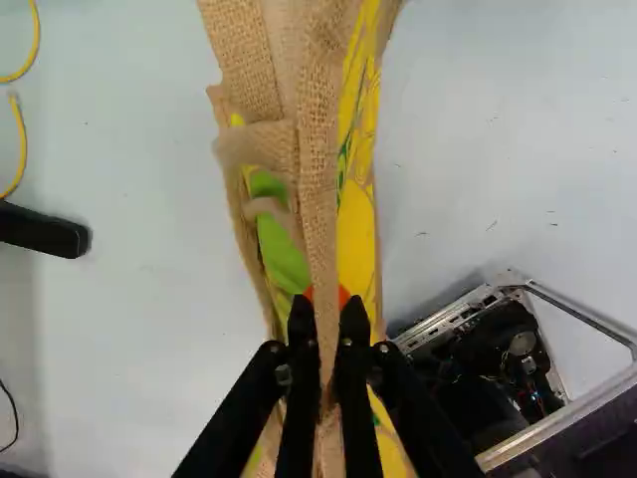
| closer: the spot at pixel (197, 195) or the spot at pixel (129, 411) | spot at pixel (197, 195) |
| the spot at pixel (513, 150) range from camera (cm) | 48.9 |
| the spot at pixel (454, 277) range from camera (cm) | 56.5 |
| distance from camera to the spot at pixel (556, 255) (cm) | 56.9 |
| the spot at pixel (556, 255) → the spot at pixel (454, 277) length (cm) | 26.0 |
| distance from camera to the spot at pixel (447, 287) (cm) | 57.1 |
| the spot at pixel (390, 183) depth (cm) | 49.0 |
